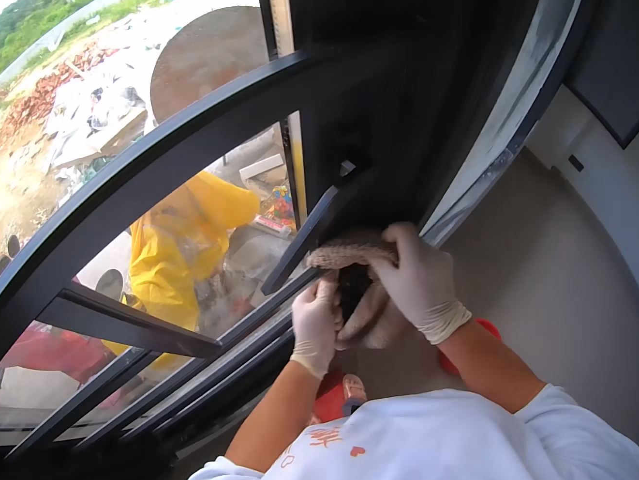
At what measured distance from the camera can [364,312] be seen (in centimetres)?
46.9

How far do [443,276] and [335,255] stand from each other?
12.2 centimetres

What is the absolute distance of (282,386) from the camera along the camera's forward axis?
0.328 m

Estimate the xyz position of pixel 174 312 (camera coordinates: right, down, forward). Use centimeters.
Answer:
(-45.2, 22.5, 83.5)

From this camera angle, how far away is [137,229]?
3.076 feet

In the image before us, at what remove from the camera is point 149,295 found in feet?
2.658

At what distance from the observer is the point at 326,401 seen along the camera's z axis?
1.091 m

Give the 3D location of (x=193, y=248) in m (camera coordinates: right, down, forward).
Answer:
(-0.460, 0.027, 1.016)

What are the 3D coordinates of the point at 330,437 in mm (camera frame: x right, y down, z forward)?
(14, 180, 230)

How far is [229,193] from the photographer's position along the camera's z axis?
1171 mm

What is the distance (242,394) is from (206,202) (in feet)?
2.487

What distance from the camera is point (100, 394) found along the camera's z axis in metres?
0.170

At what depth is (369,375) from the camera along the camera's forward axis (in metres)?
1.818

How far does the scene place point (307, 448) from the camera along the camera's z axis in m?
0.218
